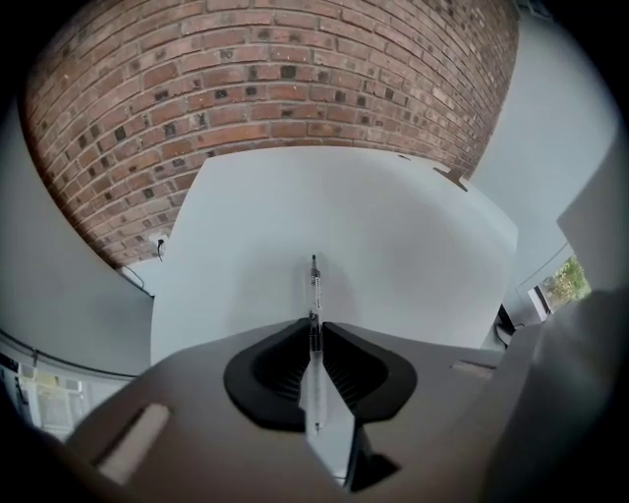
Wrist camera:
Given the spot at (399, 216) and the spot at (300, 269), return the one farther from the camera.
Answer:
spot at (399, 216)
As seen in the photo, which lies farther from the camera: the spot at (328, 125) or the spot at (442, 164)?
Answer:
spot at (442, 164)
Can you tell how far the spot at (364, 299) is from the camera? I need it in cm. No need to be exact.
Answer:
14
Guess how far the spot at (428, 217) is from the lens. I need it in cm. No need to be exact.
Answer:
26
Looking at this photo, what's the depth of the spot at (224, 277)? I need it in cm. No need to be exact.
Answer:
14
